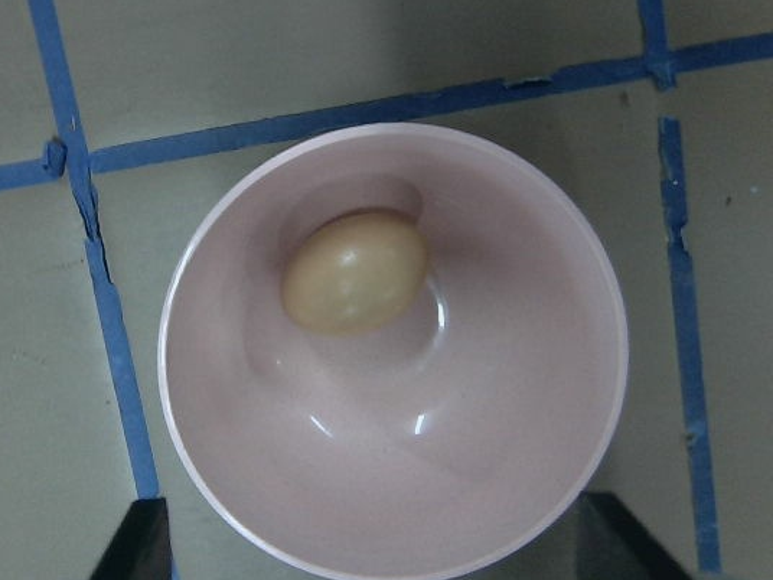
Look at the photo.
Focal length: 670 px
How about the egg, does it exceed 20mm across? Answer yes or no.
yes
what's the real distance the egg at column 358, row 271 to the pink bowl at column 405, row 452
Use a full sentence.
Taking depth into account, the egg at column 358, row 271 and the pink bowl at column 405, row 452 are 78mm apart.
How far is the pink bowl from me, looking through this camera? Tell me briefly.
The camera is separated from the pink bowl by 267mm.
